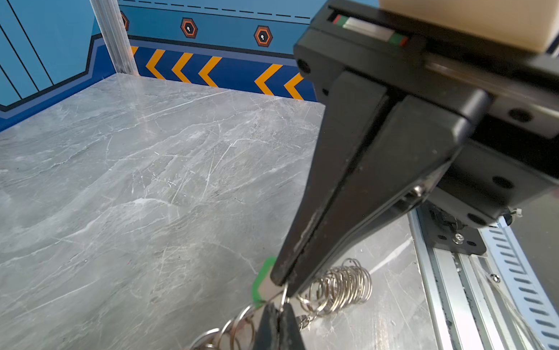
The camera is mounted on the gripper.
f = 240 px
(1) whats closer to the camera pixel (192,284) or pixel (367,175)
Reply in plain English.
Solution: Pixel (367,175) is closer to the camera.
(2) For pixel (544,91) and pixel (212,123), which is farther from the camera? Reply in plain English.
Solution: Pixel (212,123), it's more distant.
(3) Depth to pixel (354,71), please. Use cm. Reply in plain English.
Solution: Approximately 8.8cm.
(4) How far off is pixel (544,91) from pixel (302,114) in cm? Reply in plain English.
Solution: About 48.5cm, straight-line.
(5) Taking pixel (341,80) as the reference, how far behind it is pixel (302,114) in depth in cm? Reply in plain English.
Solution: Pixel (302,114) is farther by 45.4cm.
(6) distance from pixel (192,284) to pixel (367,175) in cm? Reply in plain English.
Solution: roughly 24.1cm
